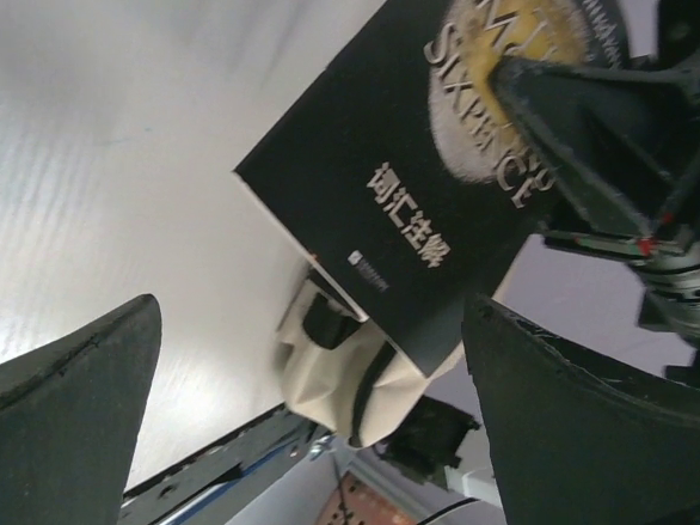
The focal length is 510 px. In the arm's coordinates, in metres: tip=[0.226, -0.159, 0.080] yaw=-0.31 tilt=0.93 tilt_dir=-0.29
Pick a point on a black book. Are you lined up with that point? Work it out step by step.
Black book: at (405, 191)
Going straight down, the gripper lands at: (139, 194)
Error right in the image ≈ 0.043 m
Error up in the image ≈ 0.015 m
Image right, in the arm's axes = (cos(yaw), sin(yaw)) = (cos(-0.31), sin(-0.31)) = (0.952, -0.305)
Image up, in the arm's axes = (-sin(yaw), cos(yaw)) = (0.305, 0.952)
Move = error right * image right + error up * image up = 0.043 * (0.952, -0.305) + 0.015 * (0.305, 0.952) = (0.046, 0.001) m
Goal = tip + move = (0.226, -0.159) + (0.046, 0.001) = (0.272, -0.158) m
Length of the move = sqrt(0.046^2 + 0.001^2) = 0.046 m
Lined up (within 0.02 m)? 0.046 >= 0.02, so no
